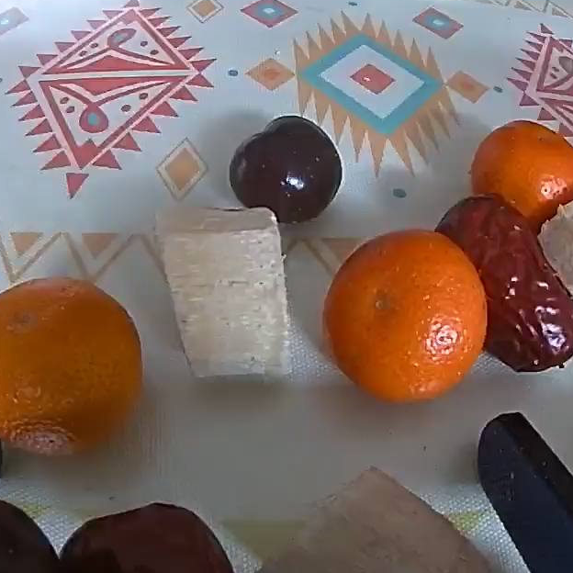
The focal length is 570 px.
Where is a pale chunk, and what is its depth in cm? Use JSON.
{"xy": [220, 257], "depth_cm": 10.3}
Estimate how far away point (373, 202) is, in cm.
15.4
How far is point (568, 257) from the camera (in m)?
0.116
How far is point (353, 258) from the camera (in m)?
0.111
